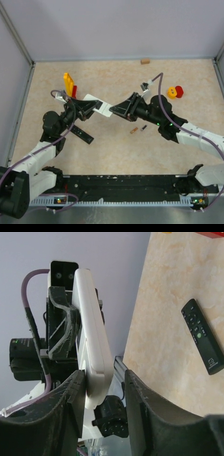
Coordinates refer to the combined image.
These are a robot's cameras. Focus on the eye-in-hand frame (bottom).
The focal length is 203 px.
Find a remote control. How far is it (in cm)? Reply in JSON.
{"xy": [205, 338], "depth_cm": 35.8}
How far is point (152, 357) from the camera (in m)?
0.541
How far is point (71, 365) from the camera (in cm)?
33.5
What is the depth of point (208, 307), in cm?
37.4
